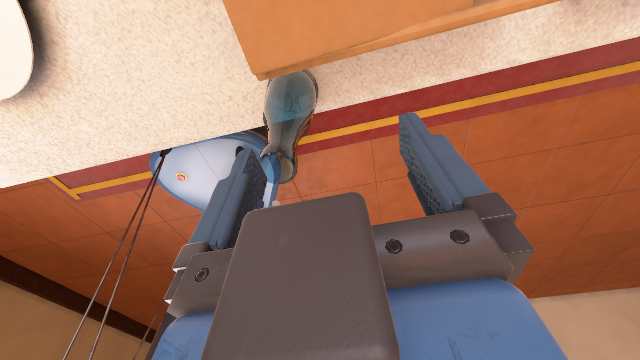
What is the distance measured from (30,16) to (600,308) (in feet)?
13.095

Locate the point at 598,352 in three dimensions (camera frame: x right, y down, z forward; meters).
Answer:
(2.507, 1.553, 2.097)

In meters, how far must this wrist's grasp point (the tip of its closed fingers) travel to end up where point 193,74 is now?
0.230

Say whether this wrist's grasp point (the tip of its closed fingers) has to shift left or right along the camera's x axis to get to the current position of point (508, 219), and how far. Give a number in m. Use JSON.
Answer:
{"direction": "right", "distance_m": 0.056}

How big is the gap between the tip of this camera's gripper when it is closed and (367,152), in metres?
1.138

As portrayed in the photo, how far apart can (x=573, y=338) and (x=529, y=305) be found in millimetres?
3511

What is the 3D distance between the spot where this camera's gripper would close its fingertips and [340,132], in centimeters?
102.0

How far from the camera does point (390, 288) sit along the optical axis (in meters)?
0.061

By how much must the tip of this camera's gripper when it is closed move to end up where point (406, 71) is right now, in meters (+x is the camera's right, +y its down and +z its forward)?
(0.101, -0.113, 0.128)

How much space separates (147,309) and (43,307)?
2.624 feet

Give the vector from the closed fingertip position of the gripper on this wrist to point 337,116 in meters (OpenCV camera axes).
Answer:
(0.078, -0.280, 0.946)

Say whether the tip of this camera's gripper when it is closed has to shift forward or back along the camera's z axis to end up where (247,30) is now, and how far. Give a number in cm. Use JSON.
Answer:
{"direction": "back", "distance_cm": 4.2}

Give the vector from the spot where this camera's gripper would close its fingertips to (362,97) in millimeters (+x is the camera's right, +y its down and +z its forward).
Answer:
(52, -89, 151)

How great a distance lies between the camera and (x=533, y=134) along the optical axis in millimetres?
1201

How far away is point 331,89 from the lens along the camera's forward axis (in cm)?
29.8

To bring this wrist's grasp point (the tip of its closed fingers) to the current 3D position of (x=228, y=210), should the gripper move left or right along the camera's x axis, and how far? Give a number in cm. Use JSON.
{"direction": "left", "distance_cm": 4.9}

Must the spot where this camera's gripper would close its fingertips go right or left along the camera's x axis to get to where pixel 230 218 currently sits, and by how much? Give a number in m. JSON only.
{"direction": "left", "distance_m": 0.046}

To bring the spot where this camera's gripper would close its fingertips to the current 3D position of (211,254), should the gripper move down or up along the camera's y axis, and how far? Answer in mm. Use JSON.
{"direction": "down", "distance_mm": 46}

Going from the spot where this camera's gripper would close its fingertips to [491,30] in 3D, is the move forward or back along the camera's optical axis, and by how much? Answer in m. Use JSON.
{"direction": "forward", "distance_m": 0.102}

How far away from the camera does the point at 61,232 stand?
65.66 inches
